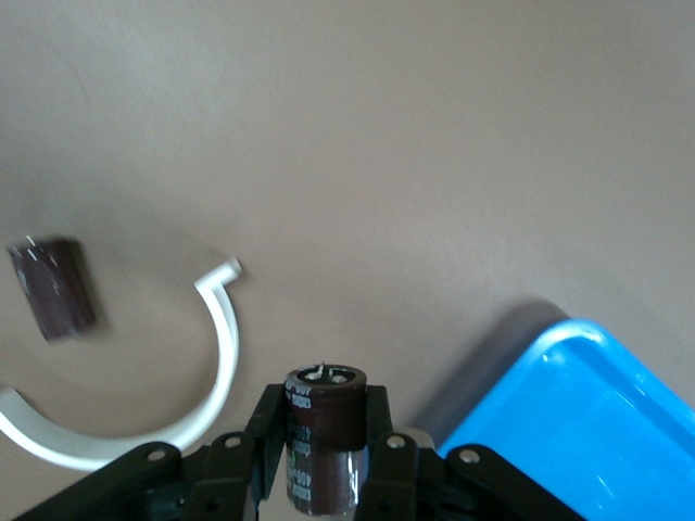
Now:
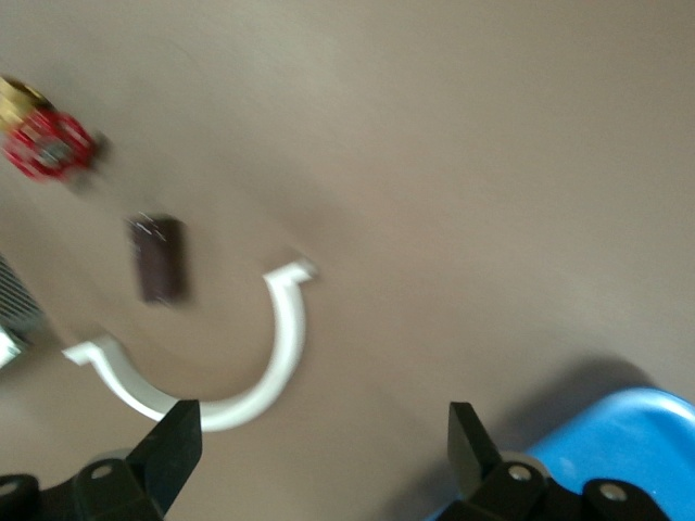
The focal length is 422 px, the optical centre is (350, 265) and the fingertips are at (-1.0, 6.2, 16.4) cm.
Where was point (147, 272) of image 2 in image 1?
[45, 305]
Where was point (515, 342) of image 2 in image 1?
[448, 303]
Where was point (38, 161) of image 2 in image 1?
out of view
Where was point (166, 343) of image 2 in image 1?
[83, 380]
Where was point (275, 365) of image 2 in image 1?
[220, 375]
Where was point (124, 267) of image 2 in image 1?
[16, 306]
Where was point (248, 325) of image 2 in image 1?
[179, 340]
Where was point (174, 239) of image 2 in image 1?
[71, 261]
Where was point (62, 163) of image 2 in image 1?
out of view
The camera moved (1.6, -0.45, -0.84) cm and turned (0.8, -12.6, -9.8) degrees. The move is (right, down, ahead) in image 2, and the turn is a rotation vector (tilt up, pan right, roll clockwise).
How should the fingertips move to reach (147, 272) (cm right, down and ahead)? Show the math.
In image 1: (45, 305)
Lens distortion: small, but the shift is too small to rely on once the turn is undone
Estimated depth ≈ 29.9 cm
Right of the camera = (x - centre x) · depth / focal length = (147 - 350) · 29.9 / 422 = -14.4 cm
Down from the camera = (y - centre y) · depth / focal length = (272 - 265) · 29.9 / 422 = 0.5 cm
Offset = (right, down, depth) - fingertips = (-14.4, 0.5, 29.9) - (-1.0, 6.2, 16.4) = (-13.4, -5.7, 13.5) cm
Is that point where the fingertips would close? no
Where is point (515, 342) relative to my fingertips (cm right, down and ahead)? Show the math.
In image 1: (448, 303)
Lens distortion: small
With the camera's turn undone = (448, 303) rotated by (-0.8, 12.6, 9.8) degrees = (543, 338)
Shift in x = 543 - 515 = 28 px
Pixels from centre = 543 - 350 = 193 px
Depth = (focal length · move right - pixels from centre · move ahead) / shift = (422 · 1.6 - 193 · (-0.84)) / 28 = (675.2 - (-162.12)) / 28 = 837.32 / 28 = 29.9 cm
Right of the camera = (x - centre x) · depth / focal length = (515 - 350) · 29.9 / 422 = 11.7 cm
Down from the camera = (y - centre y) · depth / focal length = (342 - 265) · 29.9 / 422 = 5.5 cm
Offset = (right, down, depth) - fingertips = (11.7, 5.5, 29.9) - (-1.0, 6.2, 16.4) = (12.7, -0.7, 13.5) cm
Is that point where the fingertips would close? no
